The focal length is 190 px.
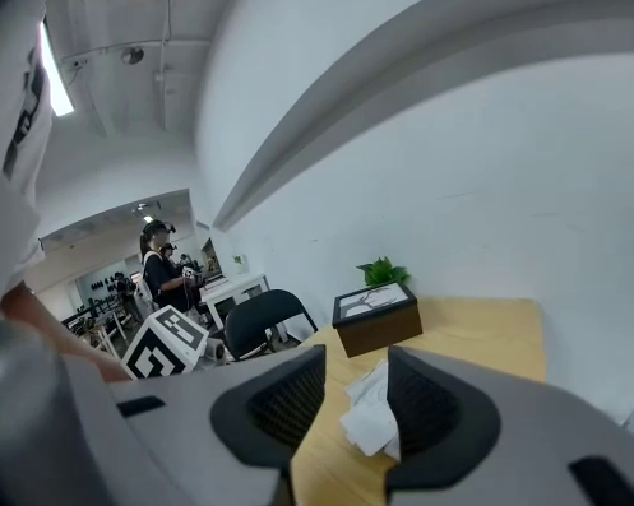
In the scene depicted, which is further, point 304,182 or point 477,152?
point 304,182

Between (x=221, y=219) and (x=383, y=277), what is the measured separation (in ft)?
8.012

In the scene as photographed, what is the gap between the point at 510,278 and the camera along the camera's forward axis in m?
0.352

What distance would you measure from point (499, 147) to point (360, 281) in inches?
27.83

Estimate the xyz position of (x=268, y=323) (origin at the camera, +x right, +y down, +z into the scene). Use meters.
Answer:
(-0.277, 0.388, 1.051)

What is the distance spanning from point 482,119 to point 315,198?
0.728 m

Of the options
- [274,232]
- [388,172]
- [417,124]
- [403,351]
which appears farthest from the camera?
[274,232]

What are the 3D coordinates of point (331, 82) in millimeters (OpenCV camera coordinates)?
(22, -537, 490)

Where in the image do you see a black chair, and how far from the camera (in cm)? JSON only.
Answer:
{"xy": [262, 316], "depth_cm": 104.3}

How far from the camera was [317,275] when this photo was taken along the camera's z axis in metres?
1.120

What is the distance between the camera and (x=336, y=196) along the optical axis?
2.615 ft

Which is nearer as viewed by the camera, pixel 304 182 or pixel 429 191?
pixel 429 191

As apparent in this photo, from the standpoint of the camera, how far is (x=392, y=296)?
1.518ft

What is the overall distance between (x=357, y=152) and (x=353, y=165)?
49 mm

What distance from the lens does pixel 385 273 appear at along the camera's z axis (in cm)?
66.4

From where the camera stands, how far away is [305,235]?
3.550 ft

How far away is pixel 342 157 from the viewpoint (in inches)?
27.50

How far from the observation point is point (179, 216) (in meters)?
4.461
